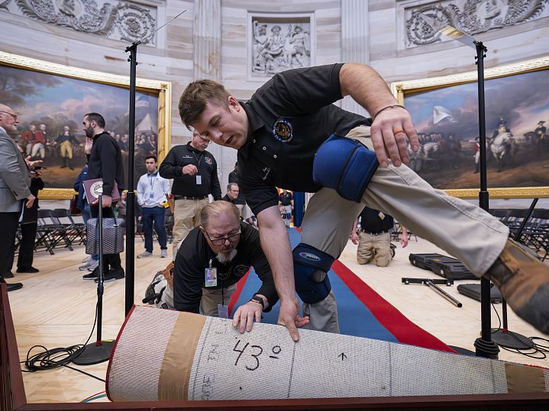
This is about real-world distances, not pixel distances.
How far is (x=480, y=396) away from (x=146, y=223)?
5.08 meters

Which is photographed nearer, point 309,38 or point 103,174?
point 103,174

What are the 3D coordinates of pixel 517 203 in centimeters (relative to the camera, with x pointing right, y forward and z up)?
(569, 794, 4)

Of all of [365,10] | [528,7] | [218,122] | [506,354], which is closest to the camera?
[218,122]

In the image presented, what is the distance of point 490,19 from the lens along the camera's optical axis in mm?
8442

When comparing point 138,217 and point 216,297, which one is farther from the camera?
point 138,217

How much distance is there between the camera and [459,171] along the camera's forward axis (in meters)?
8.85

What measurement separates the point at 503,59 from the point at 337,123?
9.23 meters

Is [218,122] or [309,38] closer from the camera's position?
[218,122]

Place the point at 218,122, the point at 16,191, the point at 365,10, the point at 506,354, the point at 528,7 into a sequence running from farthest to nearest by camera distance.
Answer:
1. the point at 365,10
2. the point at 528,7
3. the point at 16,191
4. the point at 506,354
5. the point at 218,122

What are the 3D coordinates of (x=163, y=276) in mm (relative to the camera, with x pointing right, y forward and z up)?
(-818, 2509, -521)

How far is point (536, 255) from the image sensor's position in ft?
2.93

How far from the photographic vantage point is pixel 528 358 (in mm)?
1722

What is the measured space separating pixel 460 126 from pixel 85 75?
9.53 meters

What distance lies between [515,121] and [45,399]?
9857 millimetres

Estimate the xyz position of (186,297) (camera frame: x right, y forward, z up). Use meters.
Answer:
(-0.43, 1.69, -0.45)

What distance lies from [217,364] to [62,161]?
8788 mm

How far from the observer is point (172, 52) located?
944cm

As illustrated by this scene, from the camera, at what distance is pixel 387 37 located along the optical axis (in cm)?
959

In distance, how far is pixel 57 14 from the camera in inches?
321

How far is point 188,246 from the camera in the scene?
1828 millimetres

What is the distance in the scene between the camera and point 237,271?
204cm

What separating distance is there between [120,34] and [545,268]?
10.5m
